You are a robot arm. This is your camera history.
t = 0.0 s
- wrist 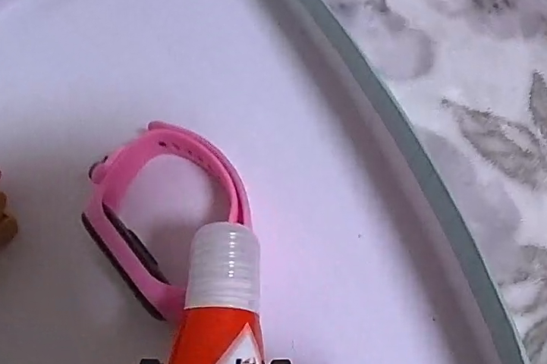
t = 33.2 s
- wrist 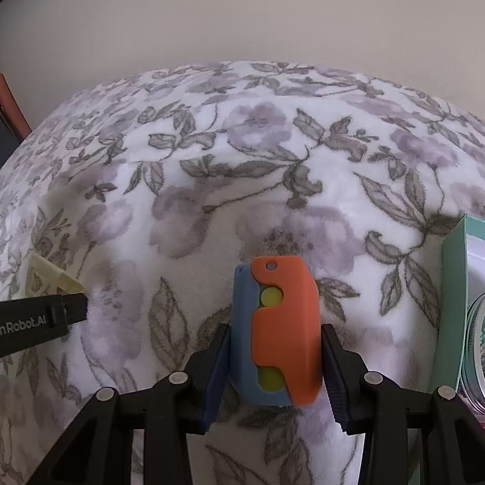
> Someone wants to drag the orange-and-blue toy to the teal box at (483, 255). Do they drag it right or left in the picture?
Right.
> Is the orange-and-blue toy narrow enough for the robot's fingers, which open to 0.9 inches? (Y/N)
N.
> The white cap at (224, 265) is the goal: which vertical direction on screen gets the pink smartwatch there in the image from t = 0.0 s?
Down.
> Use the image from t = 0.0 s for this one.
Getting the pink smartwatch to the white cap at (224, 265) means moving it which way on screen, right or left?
Right.
